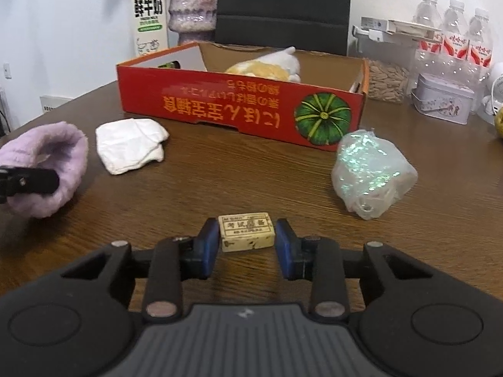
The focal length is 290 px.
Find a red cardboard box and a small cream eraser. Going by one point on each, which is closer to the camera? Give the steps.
Red cardboard box: at (238, 107), depth ≈ 31.7 cm
Small cream eraser: at (246, 231), depth ≈ 14.8 cm
Compare the depths: 14.8 < 31.7
Closer: small cream eraser
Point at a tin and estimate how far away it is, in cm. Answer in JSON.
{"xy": [443, 98], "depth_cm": 40.0}
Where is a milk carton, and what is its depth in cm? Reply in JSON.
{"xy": [148, 15], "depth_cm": 50.9}
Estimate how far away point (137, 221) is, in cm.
20.3
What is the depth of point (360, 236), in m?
0.193
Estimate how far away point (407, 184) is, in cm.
18.8
